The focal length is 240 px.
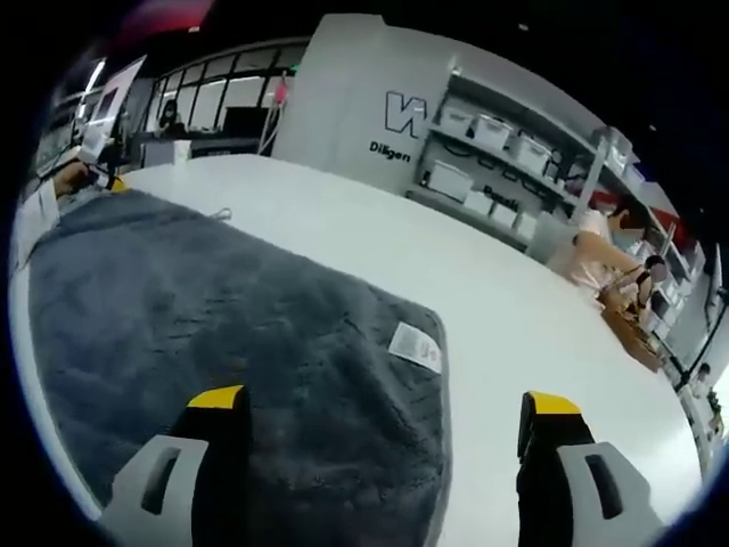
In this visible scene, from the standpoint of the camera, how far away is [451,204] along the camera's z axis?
1942 mm

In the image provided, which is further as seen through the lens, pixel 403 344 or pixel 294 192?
pixel 294 192

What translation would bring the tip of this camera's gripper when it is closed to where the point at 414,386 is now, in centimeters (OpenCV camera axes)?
(1.7, 2.4, 4.5)

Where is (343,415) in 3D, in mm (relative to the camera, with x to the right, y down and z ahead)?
(-22, 83, 136)

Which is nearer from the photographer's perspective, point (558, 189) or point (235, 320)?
point (235, 320)

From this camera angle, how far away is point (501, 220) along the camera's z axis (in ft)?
6.580

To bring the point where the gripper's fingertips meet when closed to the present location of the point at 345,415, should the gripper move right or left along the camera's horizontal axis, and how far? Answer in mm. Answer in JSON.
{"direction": "left", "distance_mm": 32}

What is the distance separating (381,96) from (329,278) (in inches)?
104.66

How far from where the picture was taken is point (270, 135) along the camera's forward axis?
2.138m

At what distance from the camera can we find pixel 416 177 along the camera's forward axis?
233.2 cm

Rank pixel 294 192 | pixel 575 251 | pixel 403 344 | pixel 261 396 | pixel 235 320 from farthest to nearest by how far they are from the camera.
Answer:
pixel 575 251
pixel 294 192
pixel 403 344
pixel 235 320
pixel 261 396

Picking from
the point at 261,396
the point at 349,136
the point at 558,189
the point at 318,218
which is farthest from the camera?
the point at 349,136

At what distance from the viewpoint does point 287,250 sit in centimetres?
28.2

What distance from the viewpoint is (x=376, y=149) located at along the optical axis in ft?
7.606

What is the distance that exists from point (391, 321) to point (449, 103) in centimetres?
259.5

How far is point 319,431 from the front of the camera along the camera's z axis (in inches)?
4.78

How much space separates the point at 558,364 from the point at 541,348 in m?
0.039

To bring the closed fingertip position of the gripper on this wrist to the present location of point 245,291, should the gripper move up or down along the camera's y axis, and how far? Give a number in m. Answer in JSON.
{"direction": "up", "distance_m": 0.049}

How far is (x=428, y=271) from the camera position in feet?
1.221

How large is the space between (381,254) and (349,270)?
0.088m

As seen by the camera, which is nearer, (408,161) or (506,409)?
(506,409)

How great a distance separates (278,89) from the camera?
1817 millimetres

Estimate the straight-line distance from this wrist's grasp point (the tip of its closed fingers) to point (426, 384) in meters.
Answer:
0.063

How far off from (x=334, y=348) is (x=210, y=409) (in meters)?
0.114

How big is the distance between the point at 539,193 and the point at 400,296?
8.823ft

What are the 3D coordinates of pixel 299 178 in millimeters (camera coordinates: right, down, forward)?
(-247, -331, 679)

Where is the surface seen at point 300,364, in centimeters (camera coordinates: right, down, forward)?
(-5.5, 5.7, 15.8)
